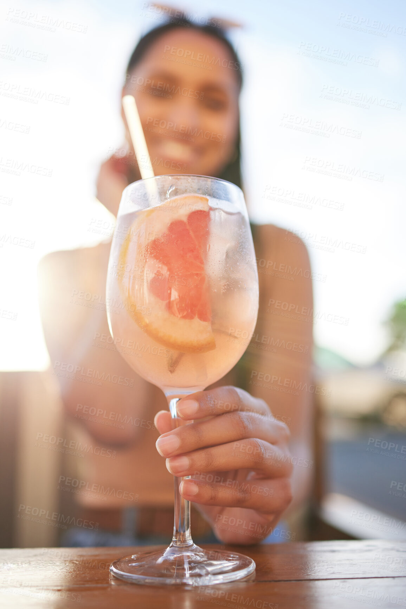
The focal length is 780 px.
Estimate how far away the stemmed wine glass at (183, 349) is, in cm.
44.2
